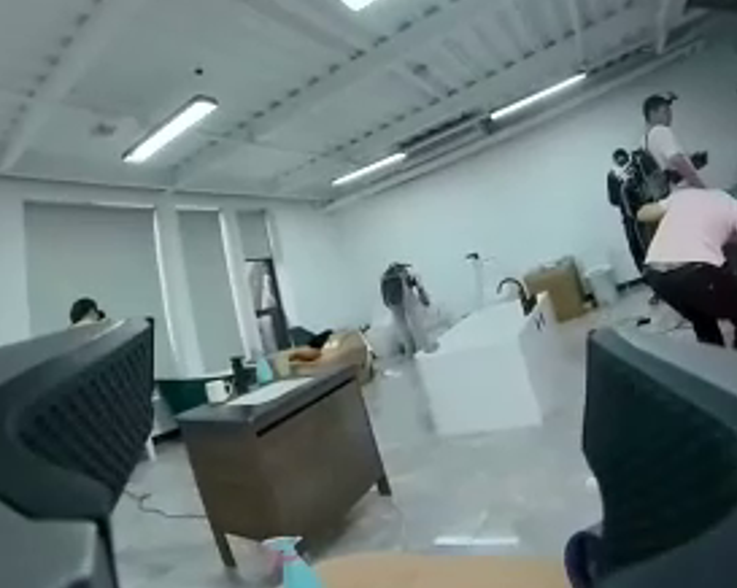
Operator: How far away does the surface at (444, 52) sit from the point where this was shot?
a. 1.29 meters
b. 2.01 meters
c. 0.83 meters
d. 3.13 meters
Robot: d.
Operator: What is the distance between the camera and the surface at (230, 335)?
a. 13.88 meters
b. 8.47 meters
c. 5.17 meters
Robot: c.
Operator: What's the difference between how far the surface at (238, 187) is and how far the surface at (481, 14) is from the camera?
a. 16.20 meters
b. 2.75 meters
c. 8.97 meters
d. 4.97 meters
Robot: b.
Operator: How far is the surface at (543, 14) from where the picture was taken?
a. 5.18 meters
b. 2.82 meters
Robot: b.
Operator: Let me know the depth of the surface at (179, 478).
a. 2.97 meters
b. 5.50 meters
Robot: a.
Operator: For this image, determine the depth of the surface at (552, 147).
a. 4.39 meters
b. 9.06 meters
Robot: a.
